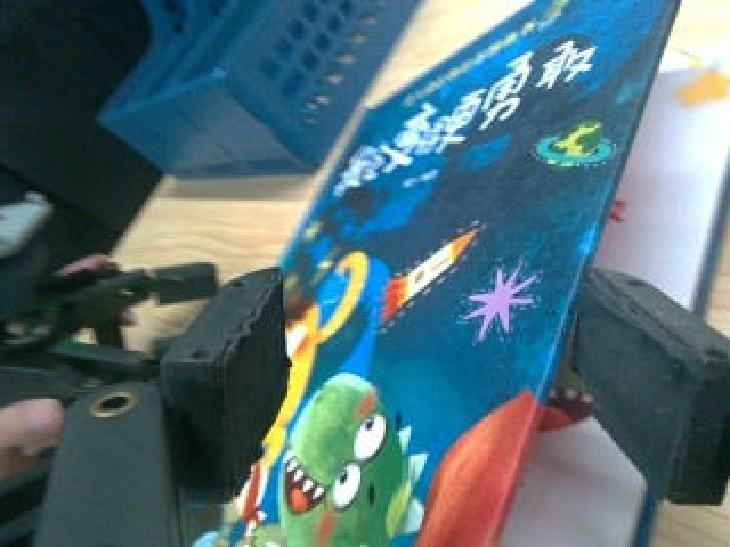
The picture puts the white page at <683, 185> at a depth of 169 millimetres.
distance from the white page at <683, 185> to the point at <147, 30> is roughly 1276 millimetres
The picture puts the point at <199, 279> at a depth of 322 millimetres.
